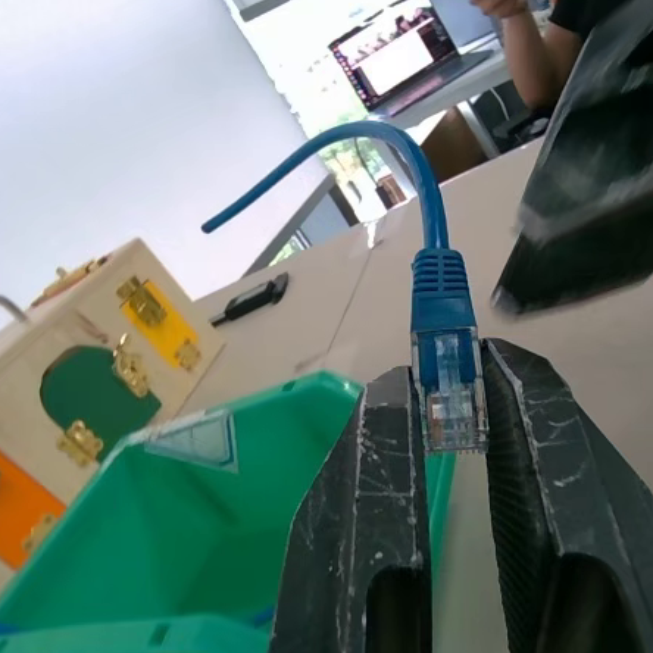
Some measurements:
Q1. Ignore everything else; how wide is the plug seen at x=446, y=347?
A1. The plug seen at x=446, y=347: about 1.1 centimeters.

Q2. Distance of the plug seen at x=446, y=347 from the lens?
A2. Somewhere near 9.5 centimeters.

